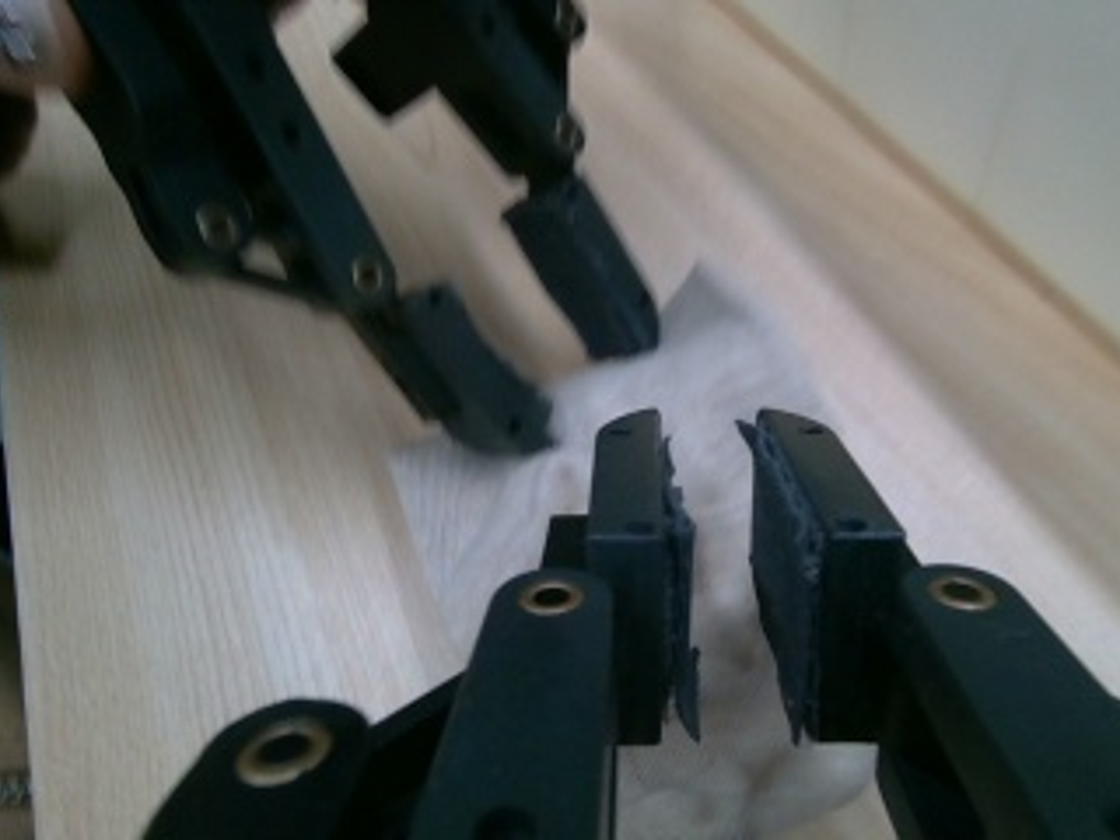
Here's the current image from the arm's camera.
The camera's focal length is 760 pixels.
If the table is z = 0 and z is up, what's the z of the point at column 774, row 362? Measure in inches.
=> approx. 0.0in
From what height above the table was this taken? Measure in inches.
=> approx. 5.6in
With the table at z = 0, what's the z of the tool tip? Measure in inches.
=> approx. 1.7in
